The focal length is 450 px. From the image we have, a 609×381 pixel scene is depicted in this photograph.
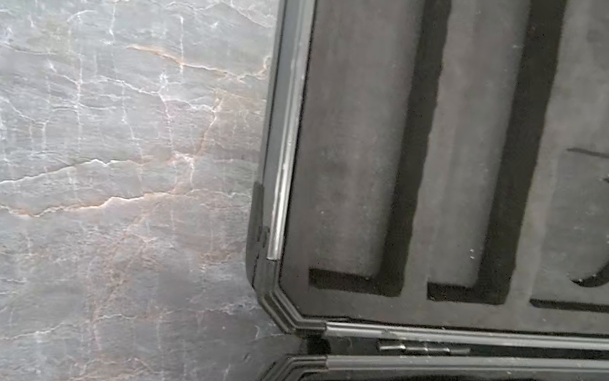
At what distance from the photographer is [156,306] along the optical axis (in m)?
0.203

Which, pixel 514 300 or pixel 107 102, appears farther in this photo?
pixel 107 102

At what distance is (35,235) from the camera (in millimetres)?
202

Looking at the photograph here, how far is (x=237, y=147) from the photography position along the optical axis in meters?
0.258

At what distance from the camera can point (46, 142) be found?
22.6cm

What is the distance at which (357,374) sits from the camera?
174 mm

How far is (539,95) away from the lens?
0.634 feet

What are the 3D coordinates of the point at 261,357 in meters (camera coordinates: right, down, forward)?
(-0.020, 0.075, 0.206)

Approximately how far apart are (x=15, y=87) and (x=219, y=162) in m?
0.109

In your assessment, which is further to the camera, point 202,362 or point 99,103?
point 99,103

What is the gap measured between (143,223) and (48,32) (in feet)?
0.398

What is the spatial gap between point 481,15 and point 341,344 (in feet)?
0.465

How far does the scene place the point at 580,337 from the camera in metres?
0.205

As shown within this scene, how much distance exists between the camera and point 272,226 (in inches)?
6.37

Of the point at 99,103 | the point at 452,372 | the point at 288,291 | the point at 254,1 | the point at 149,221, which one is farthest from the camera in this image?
the point at 254,1

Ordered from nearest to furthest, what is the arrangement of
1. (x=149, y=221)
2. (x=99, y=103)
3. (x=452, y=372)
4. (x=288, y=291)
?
(x=288, y=291), (x=452, y=372), (x=149, y=221), (x=99, y=103)

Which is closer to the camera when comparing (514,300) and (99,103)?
(514,300)

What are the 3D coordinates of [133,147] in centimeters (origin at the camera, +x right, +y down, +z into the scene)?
(-9.0, -2.1, 23.9)

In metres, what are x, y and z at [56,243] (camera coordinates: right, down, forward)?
(-0.114, 0.023, 0.204)

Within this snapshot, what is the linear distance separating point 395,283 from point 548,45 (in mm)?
114

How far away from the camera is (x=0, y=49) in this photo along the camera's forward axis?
24.3 centimetres

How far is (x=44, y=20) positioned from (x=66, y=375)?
18.6cm

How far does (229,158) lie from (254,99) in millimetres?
45
